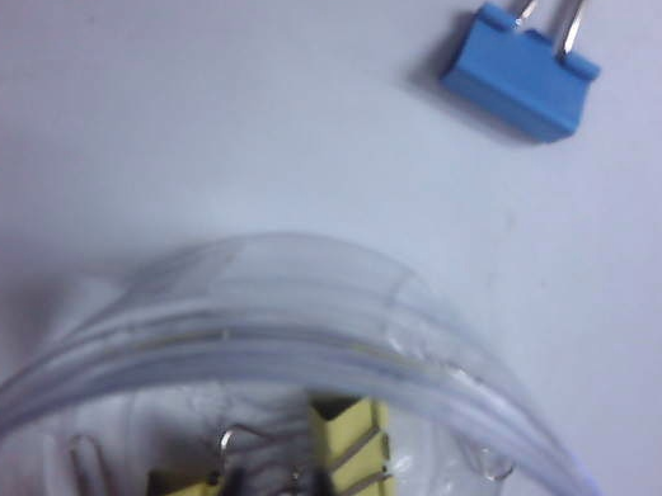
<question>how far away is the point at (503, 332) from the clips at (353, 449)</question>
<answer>About 4.1 cm, straight-line.</answer>
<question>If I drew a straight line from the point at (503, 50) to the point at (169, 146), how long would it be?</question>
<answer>It comes to 6.8 cm.</answer>
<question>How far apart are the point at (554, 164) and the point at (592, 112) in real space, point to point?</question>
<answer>It's about 1.3 cm.</answer>
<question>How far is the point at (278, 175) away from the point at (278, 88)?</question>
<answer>About 1.7 cm.</answer>
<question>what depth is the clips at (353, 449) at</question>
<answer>About 12.3 cm from the camera.</answer>
